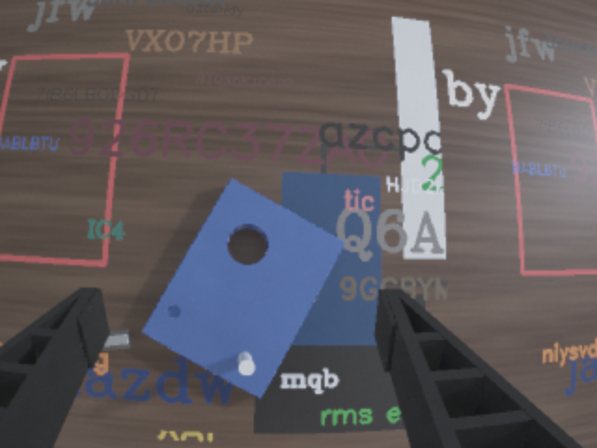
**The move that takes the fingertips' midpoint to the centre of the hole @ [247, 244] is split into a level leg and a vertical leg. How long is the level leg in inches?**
Around 1.2 inches.

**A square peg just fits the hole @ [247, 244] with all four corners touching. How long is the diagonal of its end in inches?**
Around 0.7 inches.

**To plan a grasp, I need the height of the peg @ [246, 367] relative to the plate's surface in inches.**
Around 1.5 inches.

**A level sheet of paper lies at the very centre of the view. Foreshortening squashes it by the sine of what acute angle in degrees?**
Around 78 deg.

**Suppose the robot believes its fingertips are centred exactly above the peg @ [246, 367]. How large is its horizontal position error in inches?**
Around 0.8 inches.

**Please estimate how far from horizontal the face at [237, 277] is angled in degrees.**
Around 0 deg.

